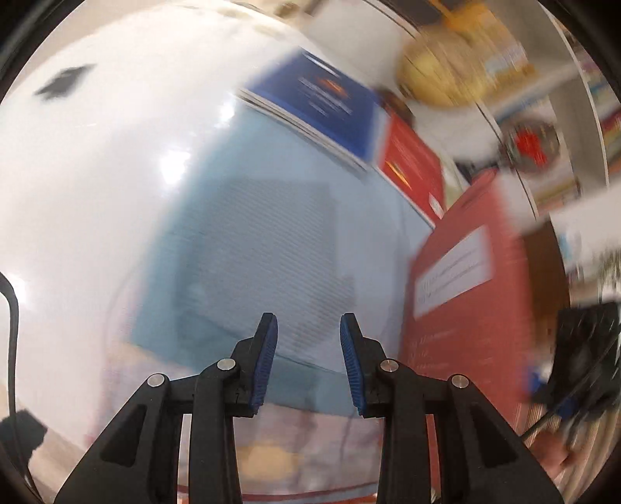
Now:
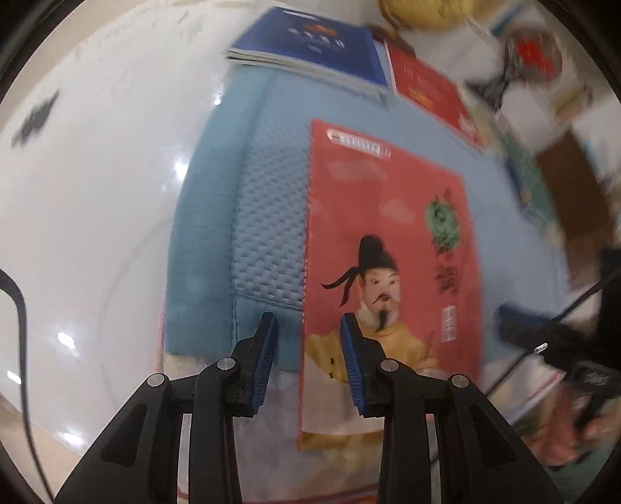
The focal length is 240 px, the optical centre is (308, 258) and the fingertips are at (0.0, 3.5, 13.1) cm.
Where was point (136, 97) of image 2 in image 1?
[155, 105]
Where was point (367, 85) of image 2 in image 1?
[352, 156]
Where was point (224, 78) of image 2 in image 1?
[231, 118]
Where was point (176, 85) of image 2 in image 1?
[191, 108]
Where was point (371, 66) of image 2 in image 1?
[363, 137]
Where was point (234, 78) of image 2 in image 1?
[239, 121]
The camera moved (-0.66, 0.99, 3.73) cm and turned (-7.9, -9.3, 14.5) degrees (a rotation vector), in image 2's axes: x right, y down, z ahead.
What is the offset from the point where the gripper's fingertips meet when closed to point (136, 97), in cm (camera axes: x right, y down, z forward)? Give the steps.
Match in image 1: (155, 105)
Lens distortion: too large to triangulate
Depth by eye ~ 13.6 cm
Right of the camera ~ -15.5 cm
Down from the camera ~ -14.5 cm
From the fingertips = (right, down, depth) - fingertips = (-15.5, -14.5, 13.6) - (0.0, 3.5, 13.1) = (-15.5, -18.0, 0.5) cm
Is that point where the fingertips would close? no
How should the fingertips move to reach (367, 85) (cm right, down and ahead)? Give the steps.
Match in image 1: (352, 156)
Lens distortion: too large to triangulate
Depth by eye ~ 19.2 cm
Right of the camera ~ 6.1 cm
Down from the camera ~ -17.7 cm
From the fingertips = (right, down, depth) - fingertips = (6.1, -17.7, 19.2) - (0.0, 3.5, 13.1) = (6.1, -21.2, 6.1) cm
Is that point where the fingertips would close? no
